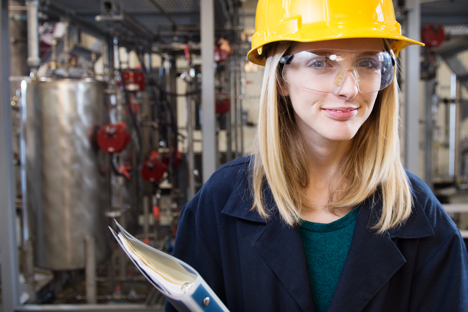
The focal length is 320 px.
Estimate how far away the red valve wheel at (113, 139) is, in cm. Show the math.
Opposite edges: (96, 137), (130, 137)
Real size ~ 25.7 cm
Size in pixels = 130 - 96 = 34 px
Depth = focal length * real size / size in pixels = 320 * 25.7 / 34 = 241.9 cm
